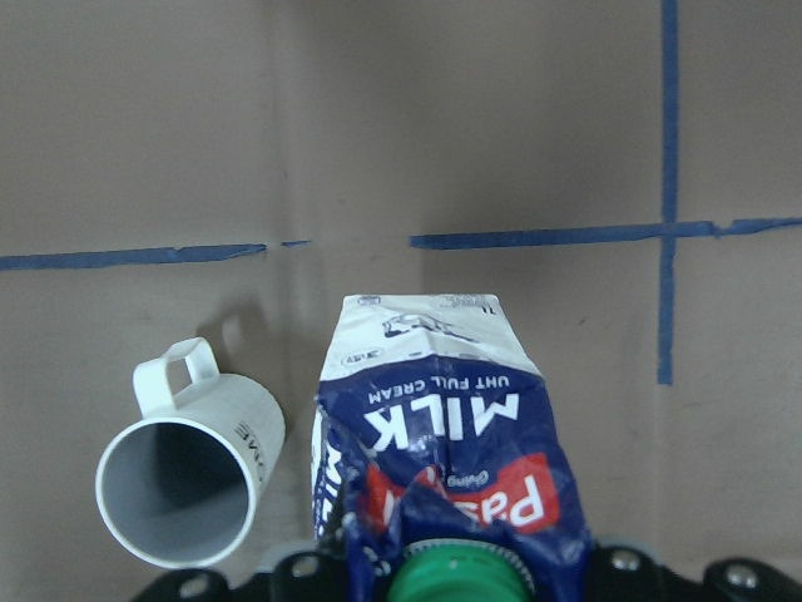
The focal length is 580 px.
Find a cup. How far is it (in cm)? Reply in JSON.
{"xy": [182, 477], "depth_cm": 36.7}
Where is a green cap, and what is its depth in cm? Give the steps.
Position in the image: (449, 571)
Opposite edges: (397, 572), (518, 572)
Apparent size = 518 - 397 = 121 px
True size ≈ 2.4 cm
Depth = focal length * true size / apparent size = 580 * 2.4 / 121 = 11.5 cm
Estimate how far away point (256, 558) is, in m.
0.407
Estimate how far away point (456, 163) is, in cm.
35.9
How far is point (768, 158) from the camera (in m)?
0.361
